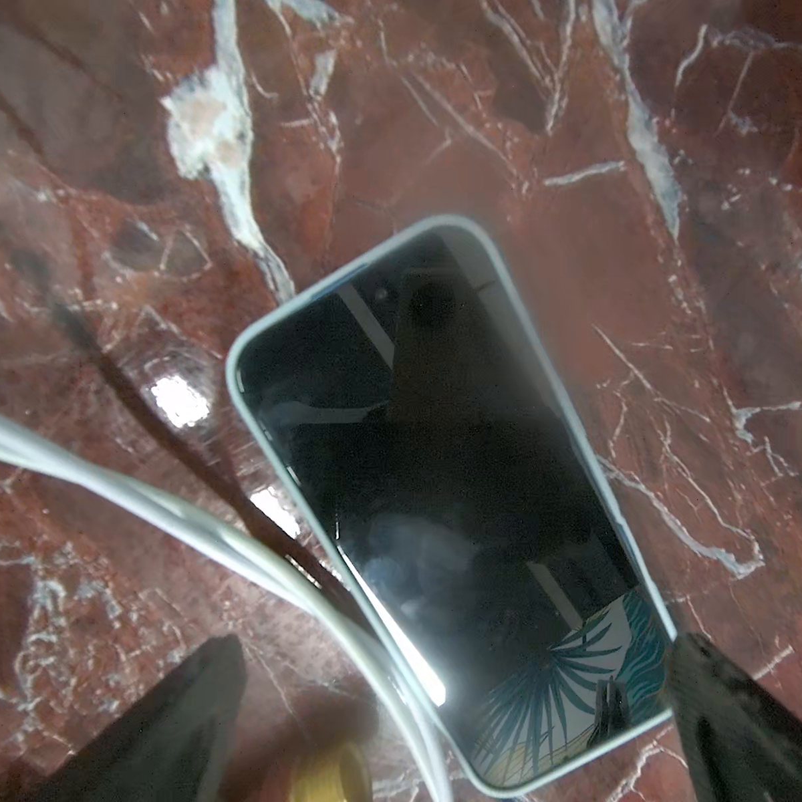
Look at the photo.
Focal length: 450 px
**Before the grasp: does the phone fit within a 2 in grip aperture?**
no

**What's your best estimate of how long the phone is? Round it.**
about 6 in

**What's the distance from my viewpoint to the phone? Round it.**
about 5 in

